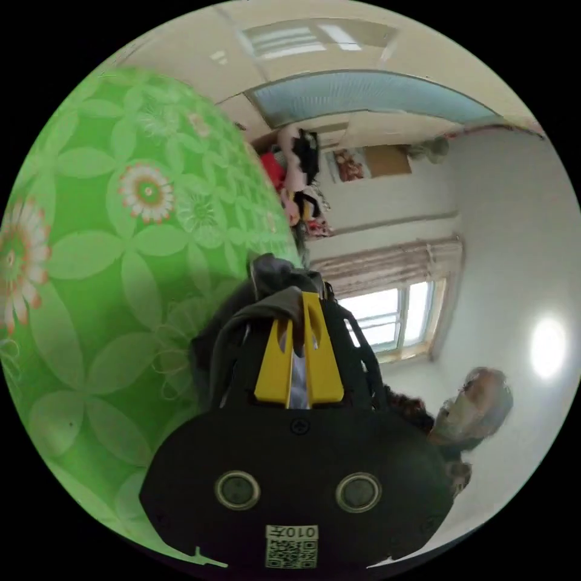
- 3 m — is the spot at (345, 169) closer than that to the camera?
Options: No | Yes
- Yes
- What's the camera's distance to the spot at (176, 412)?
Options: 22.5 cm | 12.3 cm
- 12.3 cm
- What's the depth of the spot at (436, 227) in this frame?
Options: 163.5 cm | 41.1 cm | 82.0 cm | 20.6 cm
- 163.5 cm
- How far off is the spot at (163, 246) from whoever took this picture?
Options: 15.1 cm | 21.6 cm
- 15.1 cm
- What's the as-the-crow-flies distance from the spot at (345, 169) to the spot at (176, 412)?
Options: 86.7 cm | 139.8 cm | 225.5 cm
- 225.5 cm
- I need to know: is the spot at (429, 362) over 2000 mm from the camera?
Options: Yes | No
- Yes
